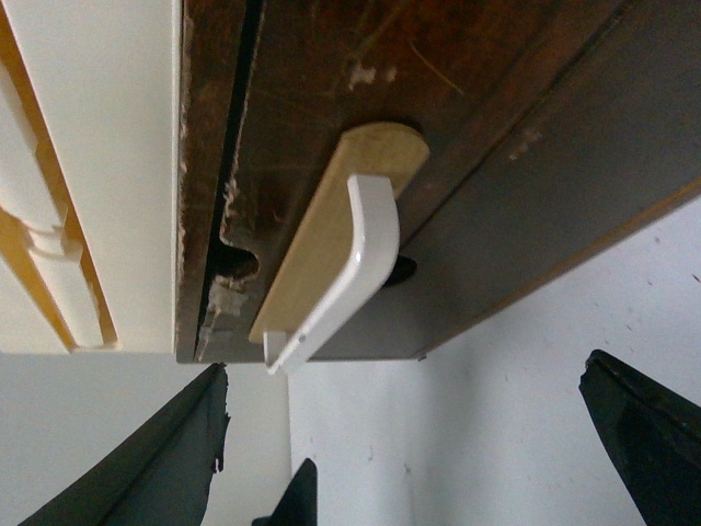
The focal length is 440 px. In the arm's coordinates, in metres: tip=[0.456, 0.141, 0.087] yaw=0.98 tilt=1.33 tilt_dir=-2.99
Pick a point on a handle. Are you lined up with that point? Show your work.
Handle: pixel (351, 275)
Going straight down, the gripper lands: right of the picture
Gap right in the picture ≈ -0.033 m
Gap up in the picture ≈ 0.029 m
Picture right, in the arm's axes = (cos(yaw), sin(yaw)) = (cos(0.98), sin(0.98)) = (0.557, 0.830)
Picture up, in the arm's axes = (-sin(yaw), cos(yaw)) = (-0.830, 0.557)
Move = gap right × picture right + gap up × picture up = -0.033 × (0.557, 0.830) + 0.029 × (-0.830, 0.557) = (-0.042, -0.011) m
Target = tip + move = (0.456, 0.141) + (-0.042, -0.011) = (0.414, 0.130) m
Distance to move = √((-0.042)² + (-0.011)²) = 0.043 m
Lined up (within 0.02 m)? 0.043 ≥ 0.02, so no
